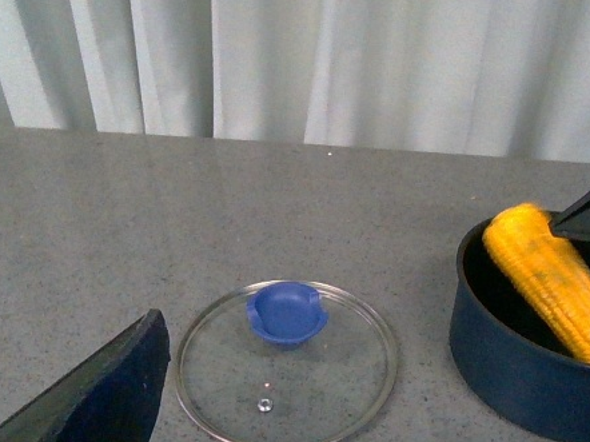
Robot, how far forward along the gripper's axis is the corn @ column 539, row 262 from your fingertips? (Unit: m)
0.232 m.
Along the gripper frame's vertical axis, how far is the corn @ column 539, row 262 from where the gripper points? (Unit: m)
0.144 m down.
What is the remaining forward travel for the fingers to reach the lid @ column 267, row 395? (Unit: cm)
18.9 cm.
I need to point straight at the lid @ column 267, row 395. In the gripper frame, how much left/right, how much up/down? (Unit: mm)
51 mm left; 229 mm down.
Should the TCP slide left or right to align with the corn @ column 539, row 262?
Right.
